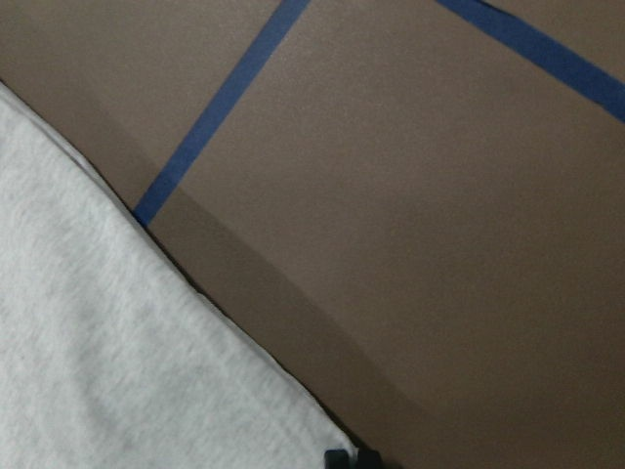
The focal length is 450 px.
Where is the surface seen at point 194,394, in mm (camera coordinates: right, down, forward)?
(-48, 64, 180)

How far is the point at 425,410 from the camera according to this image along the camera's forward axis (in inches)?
6.26

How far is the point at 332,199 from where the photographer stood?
6.79 inches

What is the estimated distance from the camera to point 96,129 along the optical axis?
206 mm

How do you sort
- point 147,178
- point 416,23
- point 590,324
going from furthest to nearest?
point 147,178 > point 416,23 > point 590,324

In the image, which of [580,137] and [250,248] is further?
[250,248]

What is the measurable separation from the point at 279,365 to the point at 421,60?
12.7 cm

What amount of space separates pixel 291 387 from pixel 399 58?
0.130 metres

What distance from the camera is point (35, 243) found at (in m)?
0.210

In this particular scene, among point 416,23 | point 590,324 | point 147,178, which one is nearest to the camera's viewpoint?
point 590,324

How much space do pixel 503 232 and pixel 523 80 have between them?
0.173ft

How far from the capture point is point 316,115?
176mm

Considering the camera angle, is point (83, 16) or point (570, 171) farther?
point (83, 16)

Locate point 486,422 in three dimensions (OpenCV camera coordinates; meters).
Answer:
(0.059, 0.064, 0.153)

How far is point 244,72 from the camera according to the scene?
0.609ft

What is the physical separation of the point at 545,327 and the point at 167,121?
16.7 cm

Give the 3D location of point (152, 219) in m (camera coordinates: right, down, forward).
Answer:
(-0.069, -0.006, 0.194)

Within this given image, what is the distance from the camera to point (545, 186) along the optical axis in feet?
0.499

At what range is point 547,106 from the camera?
0.153 m

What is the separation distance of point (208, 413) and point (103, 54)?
0.544 feet

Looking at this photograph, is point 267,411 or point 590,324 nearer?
point 590,324

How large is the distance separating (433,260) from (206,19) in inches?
5.42

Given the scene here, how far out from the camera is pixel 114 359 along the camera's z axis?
190 millimetres
